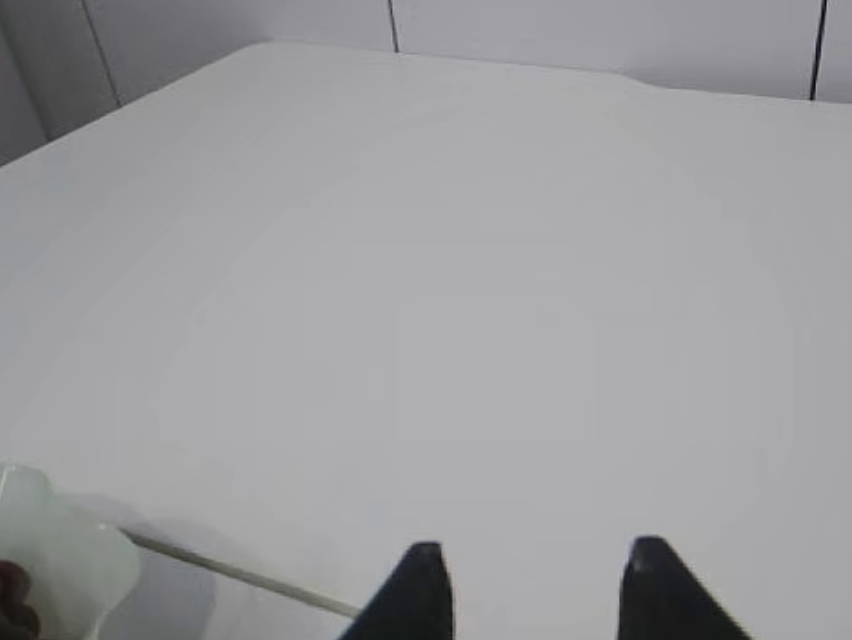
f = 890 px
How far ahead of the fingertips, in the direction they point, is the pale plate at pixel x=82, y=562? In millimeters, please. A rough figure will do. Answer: 163
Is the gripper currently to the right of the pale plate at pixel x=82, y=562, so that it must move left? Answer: yes
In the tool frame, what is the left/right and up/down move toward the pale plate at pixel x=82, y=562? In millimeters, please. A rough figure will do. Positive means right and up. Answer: (-153, -114)
